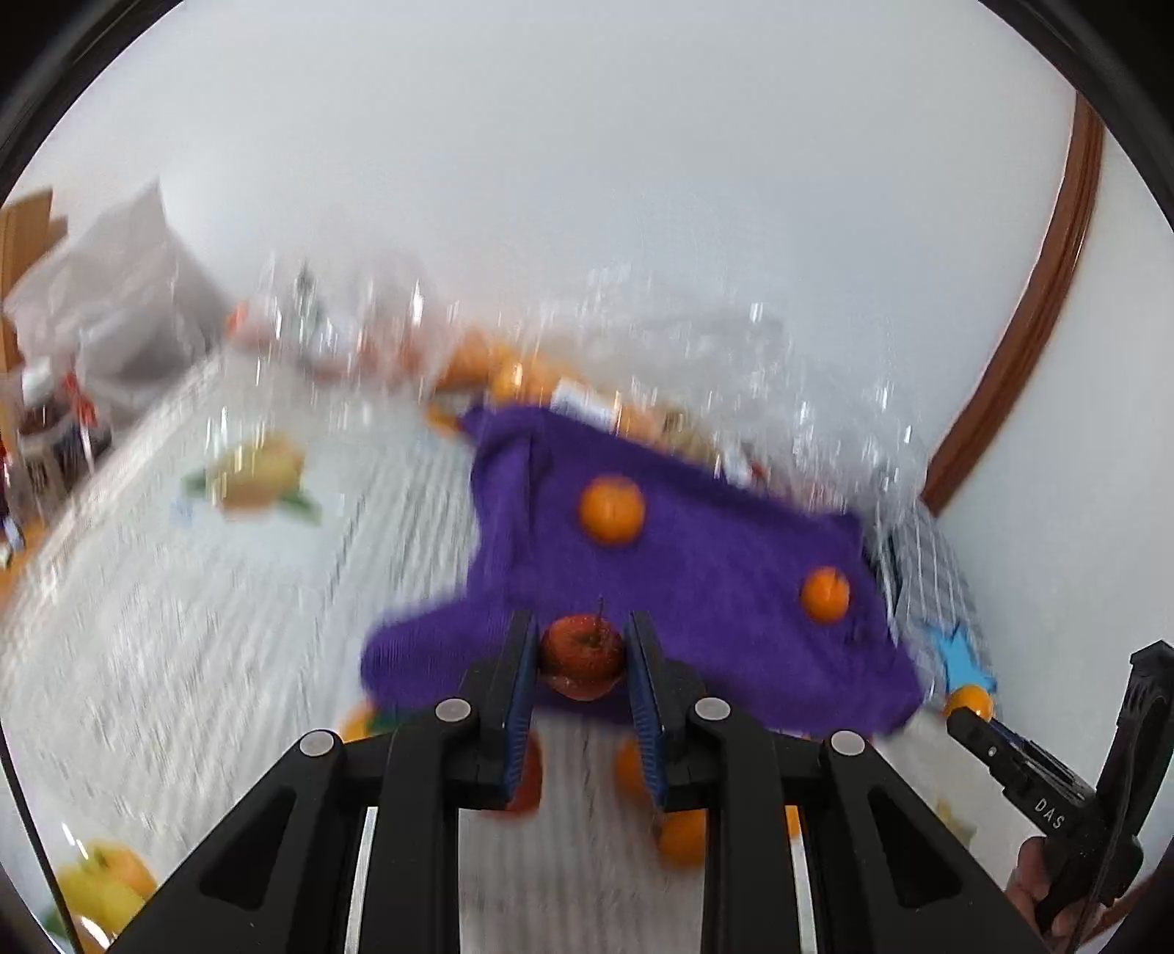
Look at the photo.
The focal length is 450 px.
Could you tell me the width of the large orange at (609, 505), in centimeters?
4 cm
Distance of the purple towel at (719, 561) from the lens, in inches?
13 in
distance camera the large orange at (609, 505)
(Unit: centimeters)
28 cm
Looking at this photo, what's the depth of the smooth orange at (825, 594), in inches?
12 in
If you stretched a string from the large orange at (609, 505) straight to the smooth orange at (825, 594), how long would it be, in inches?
8 in
